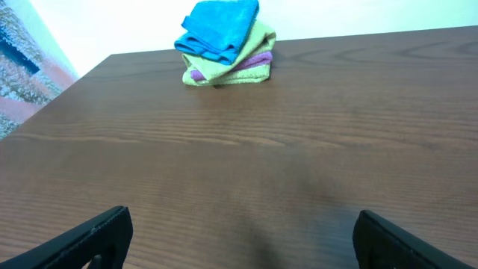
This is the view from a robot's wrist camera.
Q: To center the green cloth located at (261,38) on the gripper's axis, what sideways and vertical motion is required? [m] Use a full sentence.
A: To line the gripper up with the green cloth located at (261,38) in its own frame, it should move 0.04 meters to the right and 0.04 meters up.
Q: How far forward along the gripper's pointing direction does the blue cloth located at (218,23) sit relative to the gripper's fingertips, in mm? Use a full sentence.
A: Counting only the direction the gripper points, the blue cloth located at (218,23) is ahead of the jaw tips by 414 millimeters.
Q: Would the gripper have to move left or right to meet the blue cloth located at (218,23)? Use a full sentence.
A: In the photo, the blue cloth located at (218,23) is found to the left of the gripper.
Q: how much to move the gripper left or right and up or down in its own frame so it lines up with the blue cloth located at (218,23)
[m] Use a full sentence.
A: To center the blue cloth located at (218,23) on the tool axis, the gripper moves 0.04 meters to the left and 0.06 meters up.
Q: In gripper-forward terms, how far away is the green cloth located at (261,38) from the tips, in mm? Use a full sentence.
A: Measured along the approach axis, the fingertips are short of the green cloth located at (261,38) by 379 millimeters.
